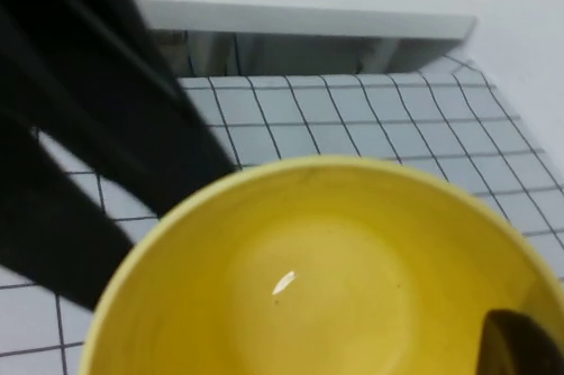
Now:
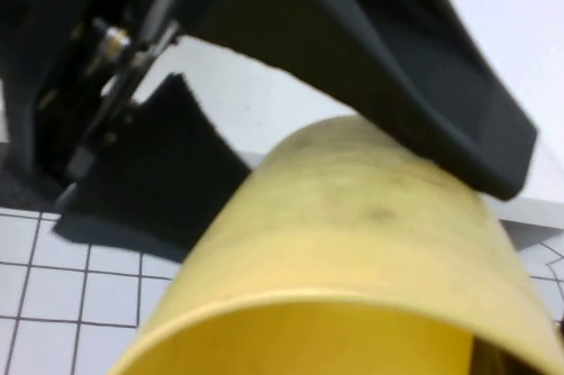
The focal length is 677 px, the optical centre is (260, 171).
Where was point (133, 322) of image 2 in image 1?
hidden
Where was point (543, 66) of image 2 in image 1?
out of view
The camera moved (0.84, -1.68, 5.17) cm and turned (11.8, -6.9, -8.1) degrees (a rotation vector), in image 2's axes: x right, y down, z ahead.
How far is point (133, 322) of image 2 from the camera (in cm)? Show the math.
Match in image 1: hidden, so can't triangulate
Depth ≈ 41.5 cm
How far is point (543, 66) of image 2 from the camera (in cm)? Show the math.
Match in image 1: out of view, so can't triangulate
Depth ≈ 65.0 cm
